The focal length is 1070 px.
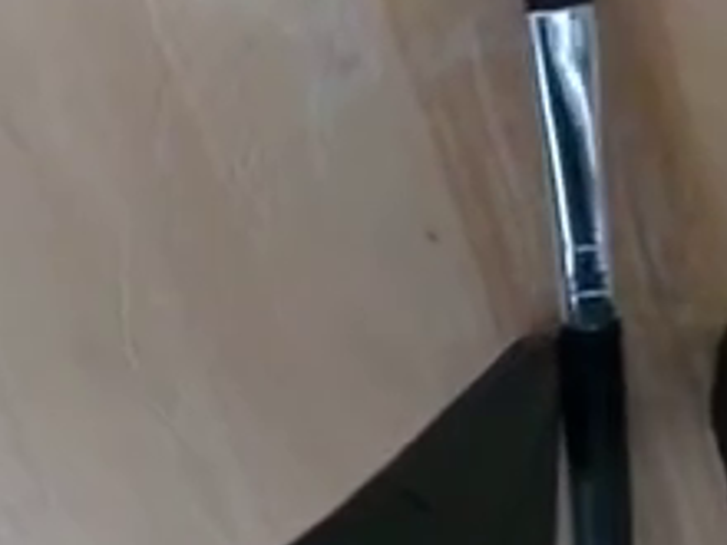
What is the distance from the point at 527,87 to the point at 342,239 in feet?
0.079

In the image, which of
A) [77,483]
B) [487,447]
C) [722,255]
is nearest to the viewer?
[487,447]

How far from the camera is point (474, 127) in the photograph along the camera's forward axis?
101 millimetres

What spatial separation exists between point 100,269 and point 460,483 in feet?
0.175

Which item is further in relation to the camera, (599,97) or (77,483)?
(77,483)

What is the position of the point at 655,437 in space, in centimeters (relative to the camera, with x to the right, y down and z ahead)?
(3.0, 1.7, 10.6)

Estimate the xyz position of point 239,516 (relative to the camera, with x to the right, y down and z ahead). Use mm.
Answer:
(-13, 27, 122)

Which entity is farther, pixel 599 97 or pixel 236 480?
pixel 236 480

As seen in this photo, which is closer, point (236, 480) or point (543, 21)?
point (543, 21)

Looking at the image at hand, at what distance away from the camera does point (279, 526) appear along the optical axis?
0.122 meters

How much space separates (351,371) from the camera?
113mm

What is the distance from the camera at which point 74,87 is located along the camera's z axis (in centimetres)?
10.5

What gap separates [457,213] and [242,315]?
25mm

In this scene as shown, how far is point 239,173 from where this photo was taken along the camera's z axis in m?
0.106

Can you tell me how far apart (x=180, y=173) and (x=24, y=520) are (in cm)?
4.5

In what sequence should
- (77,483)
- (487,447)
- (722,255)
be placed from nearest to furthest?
(487,447) < (722,255) < (77,483)

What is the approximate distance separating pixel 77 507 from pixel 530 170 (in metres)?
0.063

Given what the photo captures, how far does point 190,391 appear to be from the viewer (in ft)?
0.383

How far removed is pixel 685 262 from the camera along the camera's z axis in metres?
0.102

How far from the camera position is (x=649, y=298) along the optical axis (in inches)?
4.07

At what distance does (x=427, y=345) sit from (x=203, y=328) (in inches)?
0.91

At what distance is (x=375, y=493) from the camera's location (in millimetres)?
72

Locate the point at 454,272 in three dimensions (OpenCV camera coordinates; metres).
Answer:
(0.009, 0.000, 0.107)
